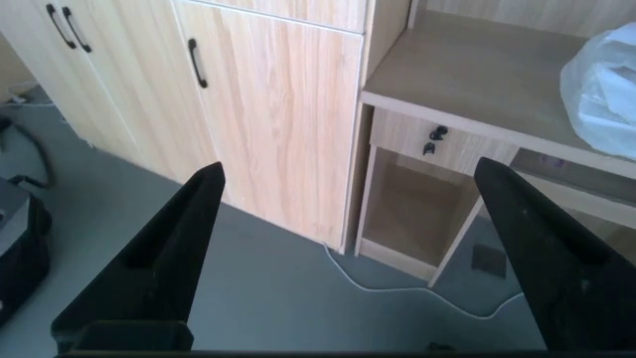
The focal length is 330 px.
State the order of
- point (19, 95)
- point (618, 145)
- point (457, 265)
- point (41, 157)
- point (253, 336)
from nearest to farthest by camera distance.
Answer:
point (618, 145), point (253, 336), point (457, 265), point (41, 157), point (19, 95)

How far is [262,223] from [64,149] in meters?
0.947

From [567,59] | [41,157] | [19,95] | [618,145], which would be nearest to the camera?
[618,145]

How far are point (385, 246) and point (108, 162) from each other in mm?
1163

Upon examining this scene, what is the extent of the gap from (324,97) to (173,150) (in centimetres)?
64.2

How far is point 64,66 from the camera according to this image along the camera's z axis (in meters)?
1.008

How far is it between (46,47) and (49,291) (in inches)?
29.84

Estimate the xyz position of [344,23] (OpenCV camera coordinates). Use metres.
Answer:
(0.046, -0.284, 0.565)

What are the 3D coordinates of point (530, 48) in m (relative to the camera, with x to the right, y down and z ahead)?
(0.495, -0.321, 0.753)

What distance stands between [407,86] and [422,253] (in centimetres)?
57.1

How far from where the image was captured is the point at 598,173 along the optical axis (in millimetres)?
620

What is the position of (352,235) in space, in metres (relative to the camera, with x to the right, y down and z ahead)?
(0.112, 0.161, 1.062)

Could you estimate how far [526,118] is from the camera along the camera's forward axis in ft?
1.947

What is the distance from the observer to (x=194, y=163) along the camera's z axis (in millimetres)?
1081

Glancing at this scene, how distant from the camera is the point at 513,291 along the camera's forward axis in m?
1.055

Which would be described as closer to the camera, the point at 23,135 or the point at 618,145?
the point at 618,145

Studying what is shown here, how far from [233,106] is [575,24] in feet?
2.798

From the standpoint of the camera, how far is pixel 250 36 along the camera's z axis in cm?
65.8

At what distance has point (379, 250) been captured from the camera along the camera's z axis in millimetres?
1058

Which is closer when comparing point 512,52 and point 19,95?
point 512,52

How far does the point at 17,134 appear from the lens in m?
1.423

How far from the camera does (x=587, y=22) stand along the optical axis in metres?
0.763
